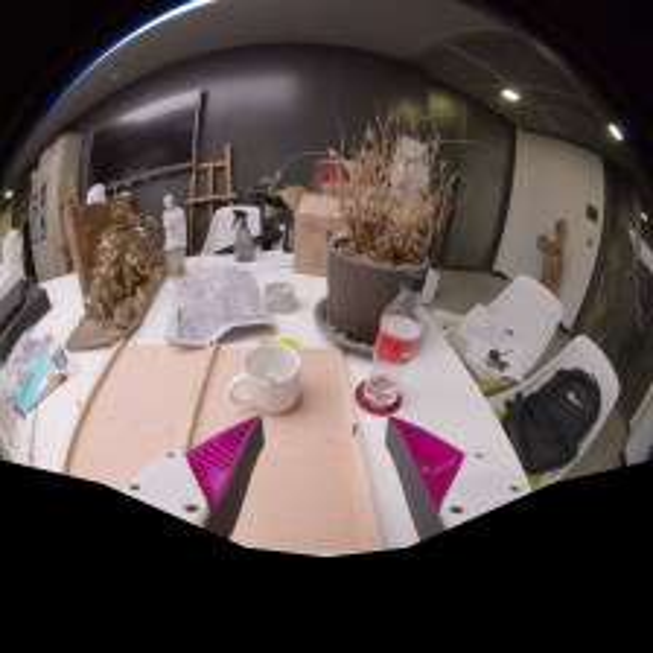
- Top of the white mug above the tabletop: 9 centimetres
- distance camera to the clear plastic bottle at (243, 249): 90 centimetres
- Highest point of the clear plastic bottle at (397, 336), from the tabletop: 23 centimetres
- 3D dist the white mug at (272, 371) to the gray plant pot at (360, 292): 22 centimetres
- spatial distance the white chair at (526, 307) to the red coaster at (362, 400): 114 centimetres
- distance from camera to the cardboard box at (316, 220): 75 centimetres
